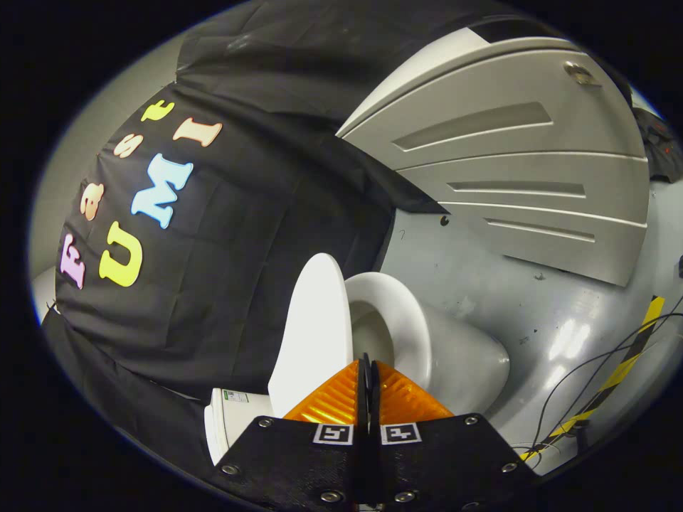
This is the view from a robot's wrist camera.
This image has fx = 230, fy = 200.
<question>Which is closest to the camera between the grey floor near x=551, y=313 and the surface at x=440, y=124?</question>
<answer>the surface at x=440, y=124</answer>
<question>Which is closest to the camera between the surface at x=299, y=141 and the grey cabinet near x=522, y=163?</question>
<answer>the grey cabinet near x=522, y=163</answer>
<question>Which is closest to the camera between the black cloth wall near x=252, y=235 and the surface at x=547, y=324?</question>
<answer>the surface at x=547, y=324</answer>
